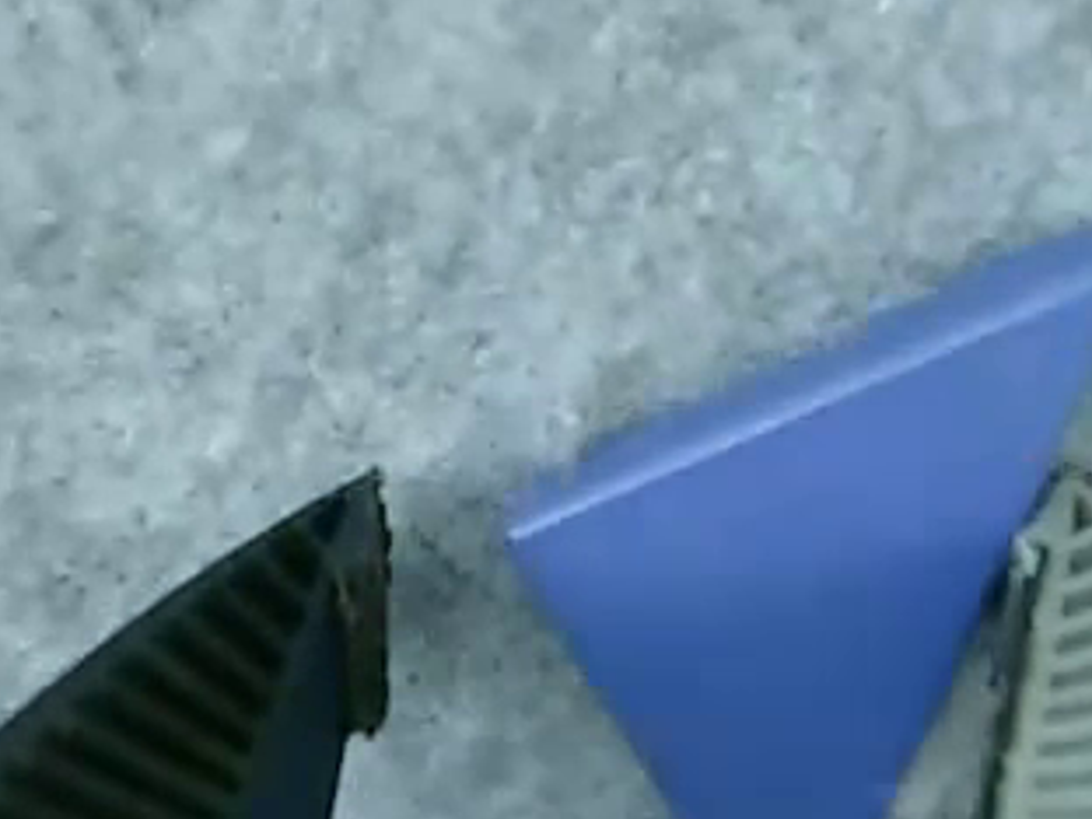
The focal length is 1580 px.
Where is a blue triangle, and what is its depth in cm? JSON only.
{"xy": [768, 565], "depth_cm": 11.0}
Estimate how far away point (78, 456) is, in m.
0.124
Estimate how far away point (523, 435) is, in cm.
11.9
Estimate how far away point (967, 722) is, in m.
0.121
